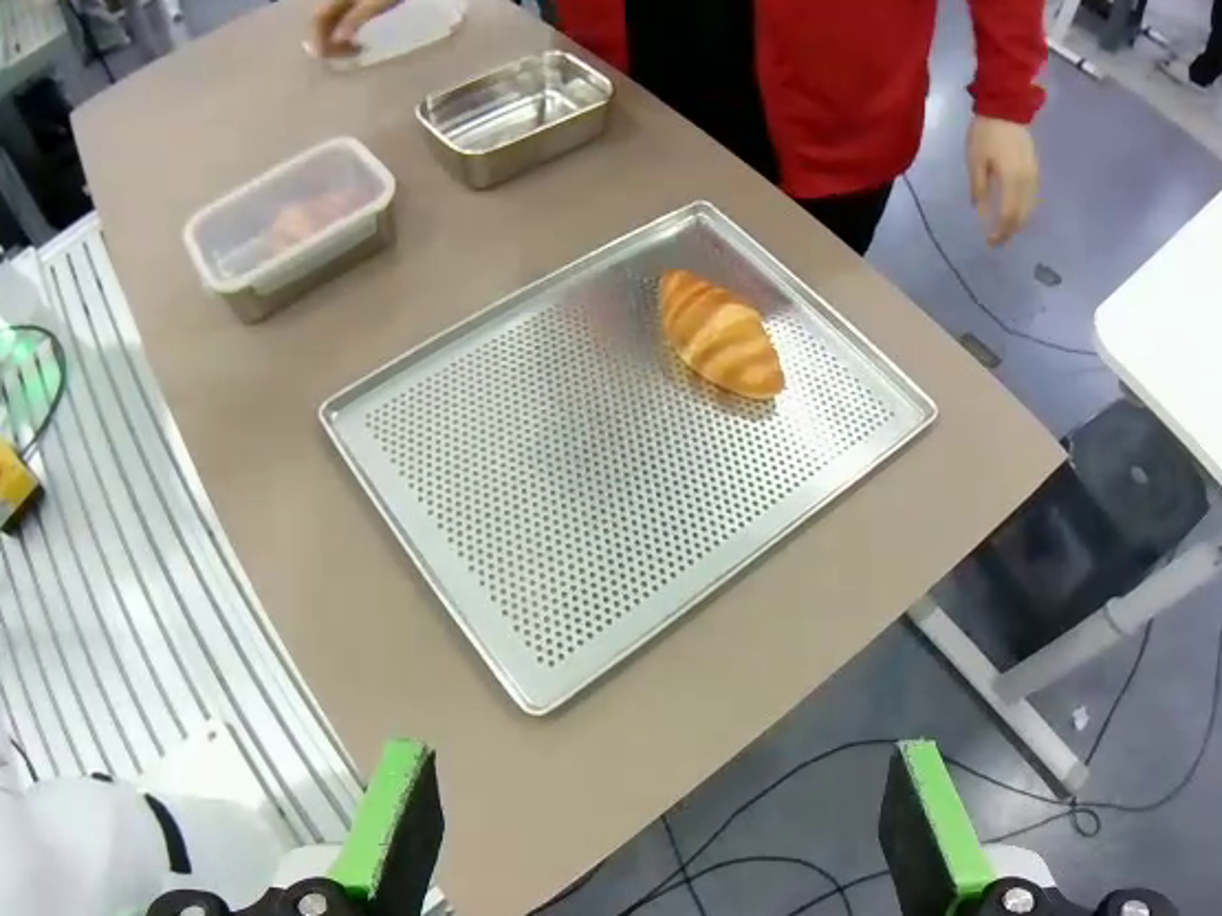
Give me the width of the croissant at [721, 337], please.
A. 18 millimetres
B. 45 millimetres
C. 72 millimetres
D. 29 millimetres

C

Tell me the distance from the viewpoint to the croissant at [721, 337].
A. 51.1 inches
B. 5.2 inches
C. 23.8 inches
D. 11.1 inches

C

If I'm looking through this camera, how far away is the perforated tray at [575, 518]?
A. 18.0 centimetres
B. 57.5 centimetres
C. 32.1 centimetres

B

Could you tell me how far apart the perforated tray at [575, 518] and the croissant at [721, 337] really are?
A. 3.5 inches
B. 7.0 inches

B

